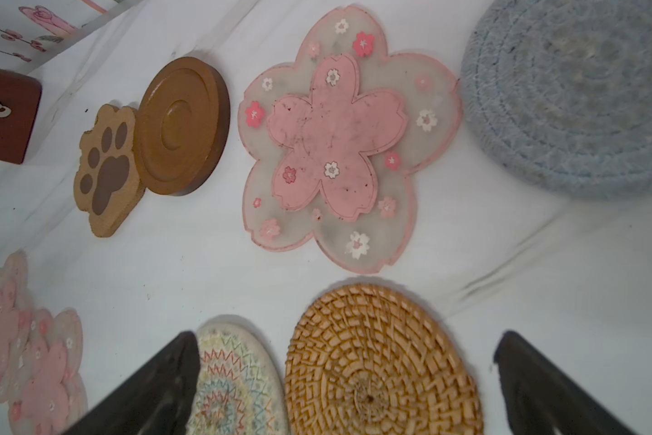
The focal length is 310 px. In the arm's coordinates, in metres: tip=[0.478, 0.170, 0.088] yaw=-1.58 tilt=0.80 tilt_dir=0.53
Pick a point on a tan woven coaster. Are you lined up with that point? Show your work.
Tan woven coaster: at (381, 389)
Going straight down, the gripper lands at: (404, 306)
Error right in the picture: about -0.014 m
Error up in the picture: about -0.039 m
Picture right, in the arm's axes = (cos(yaw), sin(yaw)) = (cos(-1.58), sin(-1.58)) = (-0.009, -1.000)
Picture up, in the arm's axes = (-sin(yaw), cos(yaw)) = (1.000, -0.009)
Move = error right * picture right + error up * picture up = -0.014 * (-0.009, -1.000) + (-0.039) * (1.000, -0.009) = (-0.039, 0.014) m
Target = tip + move = (0.478, 0.170) + (-0.039, 0.014) = (0.439, 0.184) m
Distance to move = sqrt((-0.039)^2 + 0.014^2) = 0.041 m
Lined up (within 0.02 m)? 0.041 >= 0.02, so no
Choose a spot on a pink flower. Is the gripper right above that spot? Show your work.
Pink flower: at (363, 44)
Going straight down, the gripper lands at: (404, 306)
Error right in the picture: about -0.018 m
Error up in the picture: about 0.141 m
Picture right, in the arm's axes = (cos(yaw), sin(yaw)) = (cos(-1.58), sin(-1.58)) = (-0.009, -1.000)
Picture up, in the arm's axes = (-sin(yaw), cos(yaw)) = (1.000, -0.009)
Move = error right * picture right + error up * picture up = -0.018 * (-0.009, -1.000) + 0.141 * (1.000, -0.009) = (0.141, 0.017) m
Target = tip + move = (0.478, 0.170) + (0.141, 0.017) = (0.619, 0.187) m
Distance to move = sqrt(0.141^2 + 0.017^2) = 0.142 m
Lined up (within 0.02 m)? 0.142 >= 0.02, so no
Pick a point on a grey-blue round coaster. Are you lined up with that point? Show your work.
Grey-blue round coaster: at (627, 63)
Going straight down, the gripper lands at: (404, 306)
Error right in the picture: about 0.099 m
Error up in the picture: about 0.096 m
Picture right, in the arm's axes = (cos(yaw), sin(yaw)) = (cos(-1.58), sin(-1.58)) = (-0.009, -1.000)
Picture up, in the arm's axes = (-sin(yaw), cos(yaw)) = (1.000, -0.009)
Move = error right * picture right + error up * picture up = 0.099 * (-0.009, -1.000) + 0.096 * (1.000, -0.009) = (0.095, -0.100) m
Target = tip + move = (0.478, 0.170) + (0.095, -0.100) = (0.573, 0.070) m
Distance to move = sqrt(0.095^2 + (-0.100)^2) = 0.138 m
Lined up (within 0.02 m)? 0.138 >= 0.02, so no
